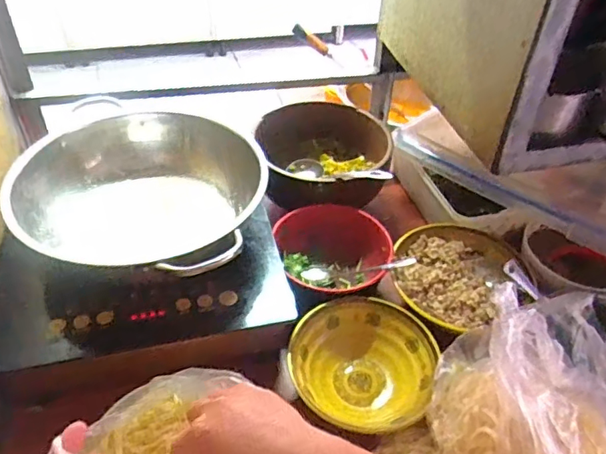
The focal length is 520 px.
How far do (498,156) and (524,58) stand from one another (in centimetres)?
10.5

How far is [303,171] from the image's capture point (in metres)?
0.810

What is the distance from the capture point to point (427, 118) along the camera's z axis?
846mm

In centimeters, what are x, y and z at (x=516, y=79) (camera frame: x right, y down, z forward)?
(21.0, -14.4, 50.6)

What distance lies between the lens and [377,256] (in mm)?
733

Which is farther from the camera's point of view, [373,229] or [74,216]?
[373,229]

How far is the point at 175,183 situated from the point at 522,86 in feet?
1.564

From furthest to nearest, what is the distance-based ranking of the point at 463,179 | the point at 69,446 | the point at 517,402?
the point at 463,179, the point at 517,402, the point at 69,446

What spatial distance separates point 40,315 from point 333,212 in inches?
16.09

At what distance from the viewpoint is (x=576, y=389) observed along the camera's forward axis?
1.591 ft

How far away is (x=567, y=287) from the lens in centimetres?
67.5

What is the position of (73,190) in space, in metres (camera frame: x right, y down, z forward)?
(-0.304, -0.048, 0.698)

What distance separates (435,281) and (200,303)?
296 mm

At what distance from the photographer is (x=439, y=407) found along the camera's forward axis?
540mm

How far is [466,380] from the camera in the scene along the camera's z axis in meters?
0.528

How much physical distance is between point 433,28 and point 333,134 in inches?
10.93

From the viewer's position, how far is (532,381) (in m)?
0.448

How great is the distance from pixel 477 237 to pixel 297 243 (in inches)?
10.01

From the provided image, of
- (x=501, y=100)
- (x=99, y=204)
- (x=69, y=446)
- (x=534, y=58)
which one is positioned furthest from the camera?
(x=99, y=204)

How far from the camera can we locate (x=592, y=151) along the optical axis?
58.6 centimetres

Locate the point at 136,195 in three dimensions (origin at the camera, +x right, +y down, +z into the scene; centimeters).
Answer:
(-22.9, -4.3, 72.3)

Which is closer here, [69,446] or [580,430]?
[69,446]
